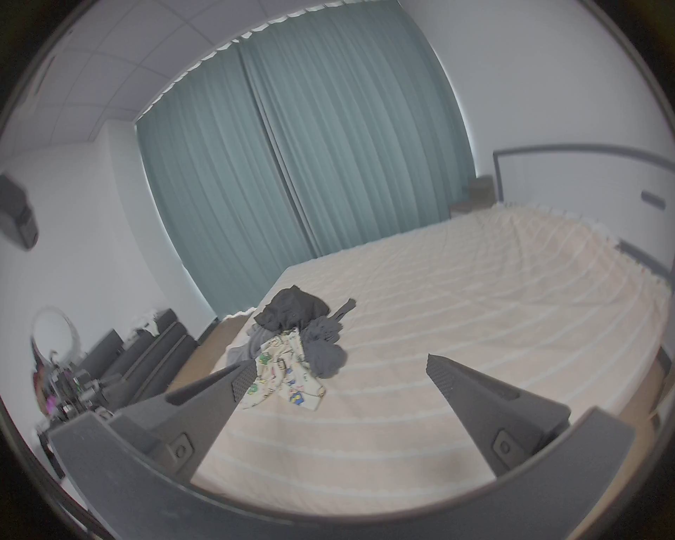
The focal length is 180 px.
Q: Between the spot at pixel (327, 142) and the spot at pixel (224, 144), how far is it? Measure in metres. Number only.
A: 0.99
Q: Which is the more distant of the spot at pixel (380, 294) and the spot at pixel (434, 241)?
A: spot at pixel (434, 241)
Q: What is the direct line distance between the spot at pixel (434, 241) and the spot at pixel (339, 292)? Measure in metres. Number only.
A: 0.65
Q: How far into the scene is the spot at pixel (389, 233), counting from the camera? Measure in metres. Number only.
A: 1.65
